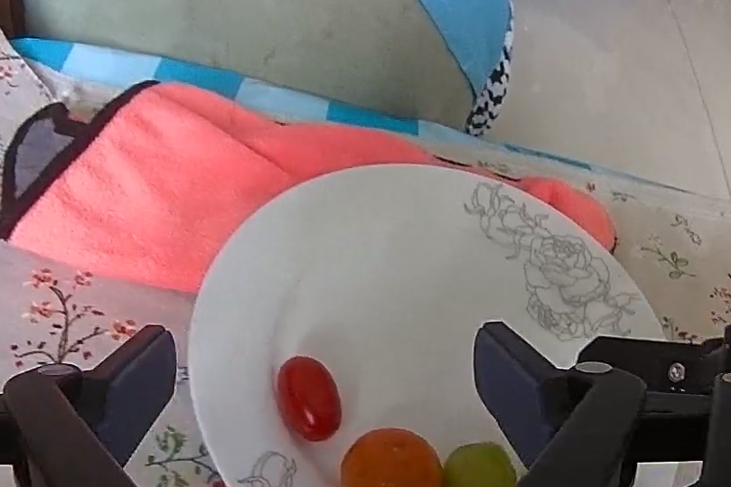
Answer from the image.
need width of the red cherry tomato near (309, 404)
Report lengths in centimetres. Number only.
2.1
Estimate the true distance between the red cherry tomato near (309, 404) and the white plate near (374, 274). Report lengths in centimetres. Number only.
7.7
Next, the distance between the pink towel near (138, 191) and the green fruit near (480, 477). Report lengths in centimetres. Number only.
17.7
